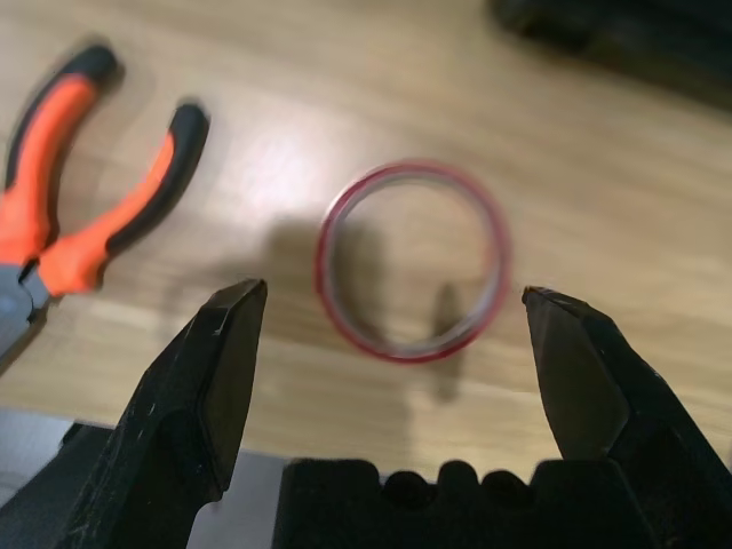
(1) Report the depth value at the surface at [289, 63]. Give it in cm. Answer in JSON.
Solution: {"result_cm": 20.2}
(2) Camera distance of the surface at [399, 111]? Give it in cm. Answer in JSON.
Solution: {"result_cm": 21.3}
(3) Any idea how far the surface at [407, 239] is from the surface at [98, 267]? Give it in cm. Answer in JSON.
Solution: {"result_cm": 13.8}
